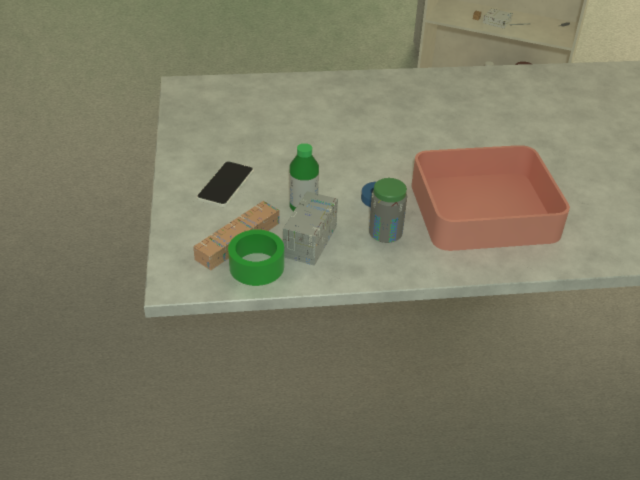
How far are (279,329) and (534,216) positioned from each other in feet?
3.769

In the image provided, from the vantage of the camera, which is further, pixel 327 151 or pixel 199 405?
pixel 199 405

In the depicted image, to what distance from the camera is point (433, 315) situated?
8.259 ft

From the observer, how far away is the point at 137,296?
254.8 centimetres

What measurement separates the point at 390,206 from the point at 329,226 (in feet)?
0.414

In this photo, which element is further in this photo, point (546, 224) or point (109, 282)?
point (109, 282)

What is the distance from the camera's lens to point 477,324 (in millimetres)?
2492

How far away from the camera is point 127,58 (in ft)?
12.300

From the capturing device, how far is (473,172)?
1695 mm

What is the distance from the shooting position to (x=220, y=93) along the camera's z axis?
1.940m

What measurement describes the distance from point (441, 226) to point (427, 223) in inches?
2.87

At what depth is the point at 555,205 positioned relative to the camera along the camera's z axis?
1.568 meters

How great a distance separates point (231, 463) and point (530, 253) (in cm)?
102.7

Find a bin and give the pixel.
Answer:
[488,195]

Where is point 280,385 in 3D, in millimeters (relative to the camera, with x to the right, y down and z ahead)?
(-115, 423, 2288)

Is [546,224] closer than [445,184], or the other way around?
[546,224]

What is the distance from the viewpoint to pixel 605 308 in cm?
256.1

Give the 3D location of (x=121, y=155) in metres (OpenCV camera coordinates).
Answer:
(-0.792, -0.337, 3.143)

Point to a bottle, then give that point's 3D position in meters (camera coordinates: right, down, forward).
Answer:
(302, 175), at (-0.034, -0.125, 1.527)
